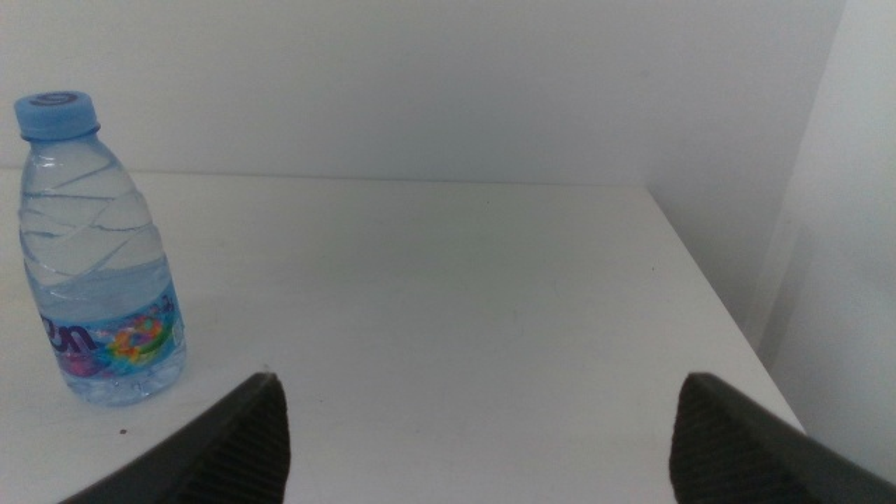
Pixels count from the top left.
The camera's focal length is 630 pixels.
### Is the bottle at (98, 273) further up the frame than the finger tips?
yes

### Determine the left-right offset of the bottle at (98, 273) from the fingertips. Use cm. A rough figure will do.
left: 18 centimeters

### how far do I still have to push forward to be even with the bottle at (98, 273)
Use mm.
~186 millimeters

